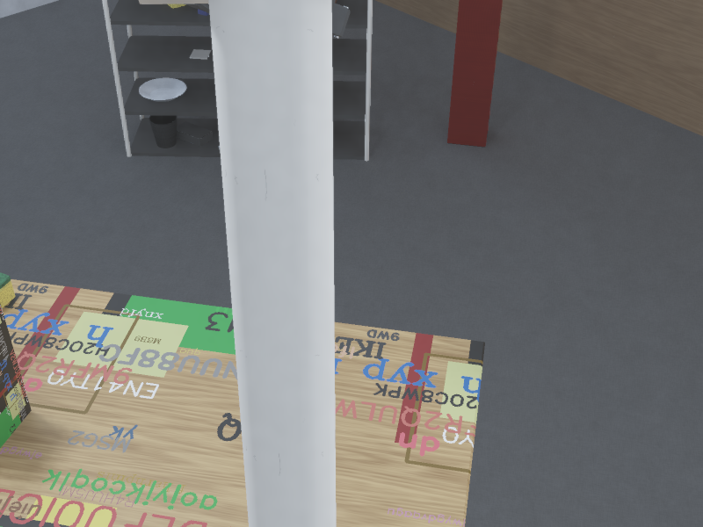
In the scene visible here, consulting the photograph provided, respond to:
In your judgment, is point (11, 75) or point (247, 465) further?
point (11, 75)

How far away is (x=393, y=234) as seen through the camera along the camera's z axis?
256.2 cm

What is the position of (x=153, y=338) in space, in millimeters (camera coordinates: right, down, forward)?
(-204, 77, 975)

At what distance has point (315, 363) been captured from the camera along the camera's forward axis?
0.370 metres

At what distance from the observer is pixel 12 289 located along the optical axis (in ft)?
3.328

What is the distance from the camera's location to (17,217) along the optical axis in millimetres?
2609

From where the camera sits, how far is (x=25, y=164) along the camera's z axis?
111.06 inches

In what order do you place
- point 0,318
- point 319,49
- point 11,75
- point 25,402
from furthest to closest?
1. point 11,75
2. point 25,402
3. point 0,318
4. point 319,49

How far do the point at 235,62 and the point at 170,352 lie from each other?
68.8 cm

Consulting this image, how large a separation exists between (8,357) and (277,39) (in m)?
0.630

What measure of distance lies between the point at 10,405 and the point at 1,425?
0.063ft

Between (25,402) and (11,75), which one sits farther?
(11,75)

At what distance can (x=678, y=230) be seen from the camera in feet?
8.499

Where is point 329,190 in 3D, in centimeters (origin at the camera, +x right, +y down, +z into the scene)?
(-0.8, -2.6, 34.1)

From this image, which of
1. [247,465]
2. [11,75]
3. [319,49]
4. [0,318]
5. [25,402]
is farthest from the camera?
[11,75]

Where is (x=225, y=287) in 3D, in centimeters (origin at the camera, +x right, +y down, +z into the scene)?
(-31.7, 6.1, 238.0)

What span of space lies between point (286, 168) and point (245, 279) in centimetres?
5.0

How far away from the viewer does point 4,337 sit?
82.8 centimetres

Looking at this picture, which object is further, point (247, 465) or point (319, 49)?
point (247, 465)

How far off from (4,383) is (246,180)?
600 millimetres

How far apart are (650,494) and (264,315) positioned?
171.6cm

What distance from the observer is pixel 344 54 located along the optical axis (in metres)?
2.763

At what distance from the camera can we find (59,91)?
3.179 m
